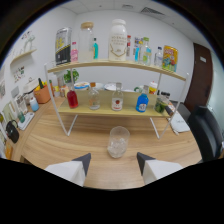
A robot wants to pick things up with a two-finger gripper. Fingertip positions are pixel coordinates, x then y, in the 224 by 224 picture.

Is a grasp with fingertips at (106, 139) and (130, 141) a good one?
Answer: Yes

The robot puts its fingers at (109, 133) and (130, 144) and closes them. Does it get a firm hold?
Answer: Yes

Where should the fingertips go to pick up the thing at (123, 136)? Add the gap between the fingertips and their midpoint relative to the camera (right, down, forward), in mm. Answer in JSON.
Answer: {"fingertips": [[106, 136], [131, 140]], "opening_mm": 83, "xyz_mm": [24, 88, 280]}

